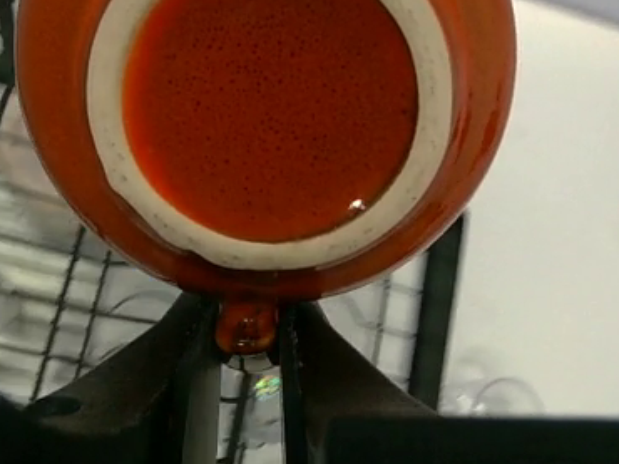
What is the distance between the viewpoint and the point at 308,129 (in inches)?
3.73

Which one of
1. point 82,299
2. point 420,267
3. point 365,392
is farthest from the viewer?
point 420,267

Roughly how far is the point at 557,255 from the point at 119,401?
60.5cm

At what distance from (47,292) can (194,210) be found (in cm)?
40.4

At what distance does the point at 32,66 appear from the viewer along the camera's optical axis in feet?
0.312

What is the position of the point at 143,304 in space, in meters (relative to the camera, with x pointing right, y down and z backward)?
(-0.124, 0.053, -0.485)

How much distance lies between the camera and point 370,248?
0.105 m

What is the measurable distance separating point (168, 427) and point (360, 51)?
0.055 meters

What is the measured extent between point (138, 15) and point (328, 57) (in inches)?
1.06

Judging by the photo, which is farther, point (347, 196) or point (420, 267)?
point (420, 267)

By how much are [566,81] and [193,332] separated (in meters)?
0.640

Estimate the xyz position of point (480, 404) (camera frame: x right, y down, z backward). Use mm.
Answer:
(146, 147, -572)

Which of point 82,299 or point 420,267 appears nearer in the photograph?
point 82,299

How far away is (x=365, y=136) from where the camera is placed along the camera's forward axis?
9.5 cm

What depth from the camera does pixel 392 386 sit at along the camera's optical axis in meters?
0.081

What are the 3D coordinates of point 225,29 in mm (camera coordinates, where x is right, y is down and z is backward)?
(-12, -28, -90)

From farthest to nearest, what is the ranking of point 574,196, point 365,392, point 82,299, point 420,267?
1. point 574,196
2. point 420,267
3. point 82,299
4. point 365,392

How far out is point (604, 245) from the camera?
2.116ft

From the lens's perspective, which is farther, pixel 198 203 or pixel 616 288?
pixel 616 288

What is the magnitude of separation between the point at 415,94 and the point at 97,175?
4.9 centimetres

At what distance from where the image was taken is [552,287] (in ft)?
2.022

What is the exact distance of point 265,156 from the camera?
9.6 cm

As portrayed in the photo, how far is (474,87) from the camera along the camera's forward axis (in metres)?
0.097
